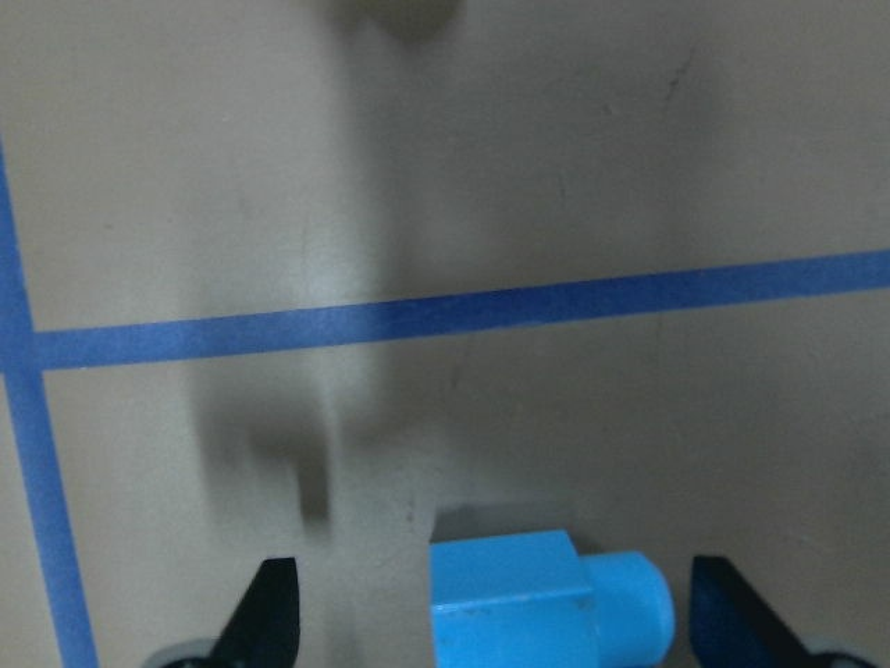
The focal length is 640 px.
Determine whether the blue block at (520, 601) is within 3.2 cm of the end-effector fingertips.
yes
